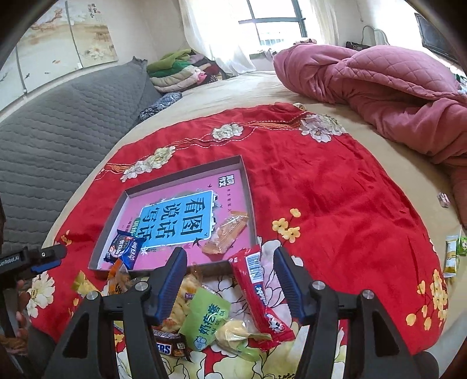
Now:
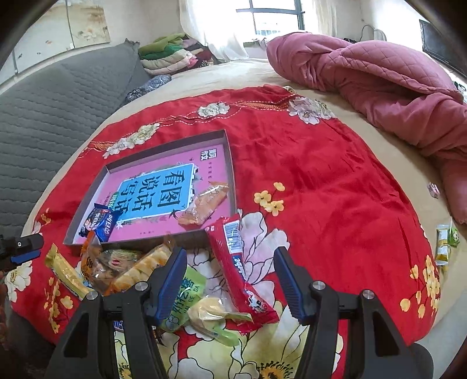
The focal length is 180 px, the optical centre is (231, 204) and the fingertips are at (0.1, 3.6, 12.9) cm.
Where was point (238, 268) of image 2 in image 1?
[260, 295]
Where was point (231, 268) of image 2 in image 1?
[253, 296]
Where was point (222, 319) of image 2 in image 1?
[245, 339]
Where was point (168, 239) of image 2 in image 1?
[194, 269]
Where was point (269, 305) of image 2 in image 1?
[287, 325]
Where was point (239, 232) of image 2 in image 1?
[260, 262]
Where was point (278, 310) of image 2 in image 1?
[295, 330]
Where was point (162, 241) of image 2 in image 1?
[189, 271]
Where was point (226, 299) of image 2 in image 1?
[248, 322]
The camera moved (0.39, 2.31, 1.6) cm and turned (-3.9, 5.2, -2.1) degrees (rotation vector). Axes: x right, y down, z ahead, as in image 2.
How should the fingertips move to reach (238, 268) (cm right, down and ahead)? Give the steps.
In image 1: (260, 295)
Lens distortion: too large to triangulate
Depth: about 14.6 cm
Right of the camera: about 0.6 cm
Down from the camera: about 5.5 cm
Offset = (right, down, depth) - fingertips = (0.6, 5.5, 14.6) - (0.1, 3.6, 12.9) = (0.5, 1.9, 1.7) cm
Between the fingers? no
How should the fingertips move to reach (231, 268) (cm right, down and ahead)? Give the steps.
In image 1: (253, 296)
Lens distortion: too large to triangulate
Depth: about 14.6 cm
Right of the camera: about 0.0 cm
Down from the camera: about 5.5 cm
Offset = (right, down, depth) - fingertips = (0.0, 5.5, 14.6) - (0.1, 3.6, 12.9) = (-0.1, 1.9, 1.7) cm
Between the fingers? no
